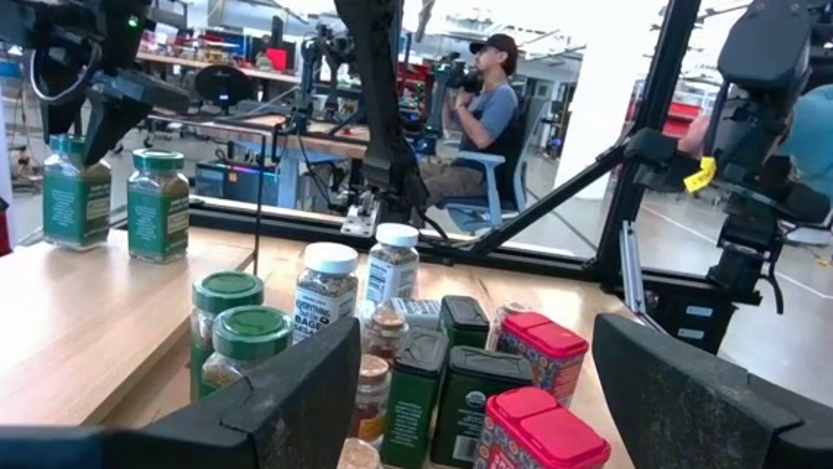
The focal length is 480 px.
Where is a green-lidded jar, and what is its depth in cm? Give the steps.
Position in the image: (157, 185)
Edge pixels: (158, 150), (158, 263)
Apparent size = 263 - 150 = 113 px
Actual size ~ 11.2 cm
Distance from the camera = focal length * actual size / apparent size = 480 * 11.2 / 113 = 47.6 cm
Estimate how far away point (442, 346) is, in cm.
33.1
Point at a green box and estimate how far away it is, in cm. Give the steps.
Position in the image: (420, 353)
Edge pixels: (398, 467), (426, 331)
Apparent size = sqrt((426 - 398)**2 + (467 - 331)**2) = 139 px
Actual size ~ 9.5 cm
Distance from the camera = focal length * actual size / apparent size = 480 * 9.5 / 139 = 32.8 cm
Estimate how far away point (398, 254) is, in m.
0.500
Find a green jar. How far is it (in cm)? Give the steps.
Position in the image: (252, 330)
Edge pixels: (203, 363), (282, 312)
Apparent size = sqrt((282 - 203)**2 + (363 - 312)**2) = 94 px
Actual size ~ 5.2 cm
Distance from the camera = focal length * actual size / apparent size = 480 * 5.2 / 94 = 26.6 cm
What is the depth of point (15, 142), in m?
3.335
